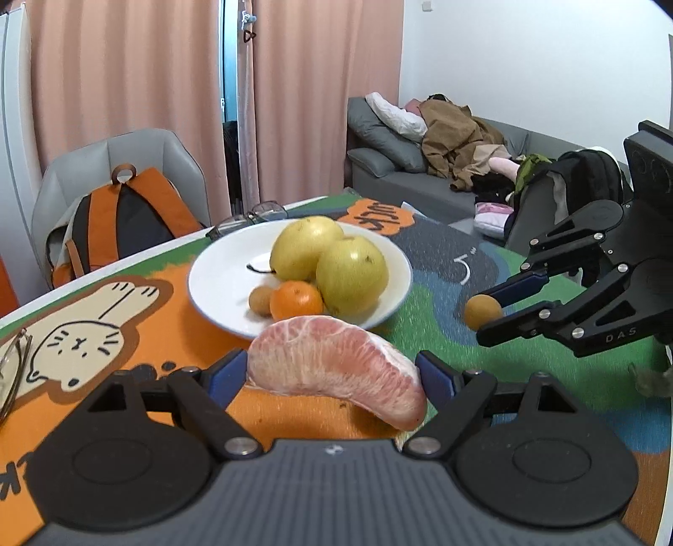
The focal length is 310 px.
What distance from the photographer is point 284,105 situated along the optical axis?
1.51 meters

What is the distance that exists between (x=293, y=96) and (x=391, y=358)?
175.8 centimetres

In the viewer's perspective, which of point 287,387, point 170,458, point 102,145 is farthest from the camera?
point 102,145

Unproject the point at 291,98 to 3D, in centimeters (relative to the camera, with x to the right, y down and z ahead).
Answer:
(-23.2, -101.1, 152.3)

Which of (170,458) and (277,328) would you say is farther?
(277,328)

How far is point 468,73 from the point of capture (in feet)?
6.17

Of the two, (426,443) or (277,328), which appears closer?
(426,443)

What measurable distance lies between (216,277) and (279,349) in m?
0.17

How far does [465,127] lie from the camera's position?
178.9 centimetres

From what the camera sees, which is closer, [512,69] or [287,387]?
[287,387]

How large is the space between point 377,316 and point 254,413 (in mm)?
113

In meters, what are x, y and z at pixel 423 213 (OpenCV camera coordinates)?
(0.525, -0.389, 1.753)

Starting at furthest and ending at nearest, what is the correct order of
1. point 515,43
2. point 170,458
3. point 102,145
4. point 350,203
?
point 515,43 → point 102,145 → point 350,203 → point 170,458

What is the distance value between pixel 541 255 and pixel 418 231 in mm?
263

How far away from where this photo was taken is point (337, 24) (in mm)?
1461

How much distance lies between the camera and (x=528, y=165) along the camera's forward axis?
106.8cm

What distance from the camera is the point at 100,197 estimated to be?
20.95 inches

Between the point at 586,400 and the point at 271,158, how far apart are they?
1715 mm

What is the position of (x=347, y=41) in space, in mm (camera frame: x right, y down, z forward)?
(92, -1545, 1596)

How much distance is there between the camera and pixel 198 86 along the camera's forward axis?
3.799 ft

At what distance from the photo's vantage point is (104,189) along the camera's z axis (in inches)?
21.53

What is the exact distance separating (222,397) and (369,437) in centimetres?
11.0

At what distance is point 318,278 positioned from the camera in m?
0.25
